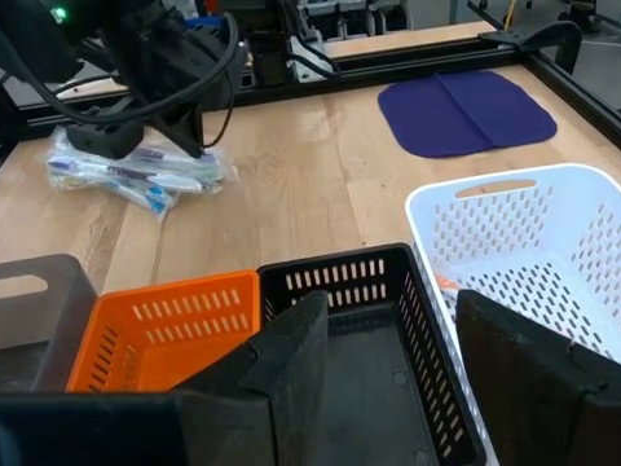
The spot at (514,216) from the spot at (282,131), distance? In cm, please.
31.6 cm
what is distance of the spot at (514,216) to the camera
In cm, please.
30.9 cm
What is the distance between the spot at (359,194) and the spot at (14,234), measured point to point? In cm, please.
35.5 cm
Range to the spot at (359,194)? In cm, please.
42.5 cm
Quick one: depth of the spot at (287,356)? In cm, please.
6.8 cm
